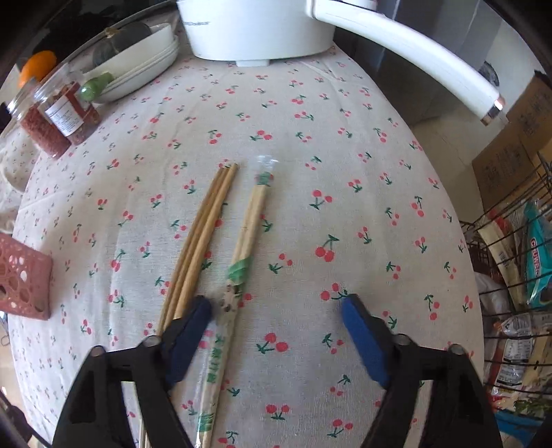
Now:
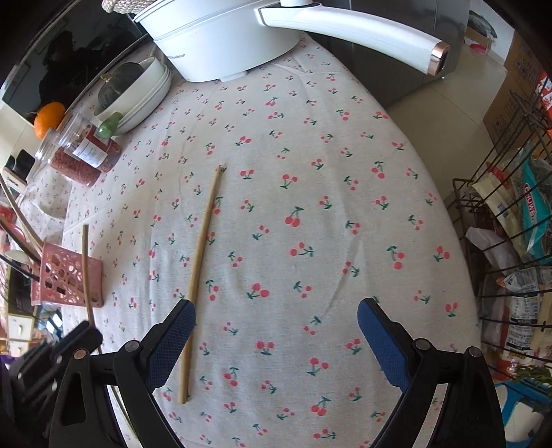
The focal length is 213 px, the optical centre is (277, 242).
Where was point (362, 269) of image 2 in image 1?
[400, 320]
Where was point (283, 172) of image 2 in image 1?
[313, 187]
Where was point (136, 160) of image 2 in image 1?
[114, 135]
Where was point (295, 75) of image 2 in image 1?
[325, 78]
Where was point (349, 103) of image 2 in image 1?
[385, 124]
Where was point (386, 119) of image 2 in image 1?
[421, 151]
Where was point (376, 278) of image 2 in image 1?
[412, 331]
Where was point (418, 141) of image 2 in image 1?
hidden
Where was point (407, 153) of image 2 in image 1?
[441, 192]
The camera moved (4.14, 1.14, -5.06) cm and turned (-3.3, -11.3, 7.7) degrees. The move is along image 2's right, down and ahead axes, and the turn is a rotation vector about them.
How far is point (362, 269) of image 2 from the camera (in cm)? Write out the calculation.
Same point in image 1: (400, 320)
Lens distortion: too large to triangulate
Estimated depth ≈ 14.7 cm
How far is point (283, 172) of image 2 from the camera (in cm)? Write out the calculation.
Same point in image 1: (313, 187)
Lens distortion: small
Corrected for the turn = (313, 187) rotated by (3.3, 11.3, -7.7) degrees = (350, 163)
Shift in x = 350 - 283 = 67 px
Pixels from centre = 350 - 277 = 73 px
Depth = (focal length · move right - pixels from centre · move ahead) / shift = (213 · 4.14 - 73 · (-5.06)) / 67 = (881.82 - (-369.38)) / 67 = 1251.2 / 67 = 18.7 cm
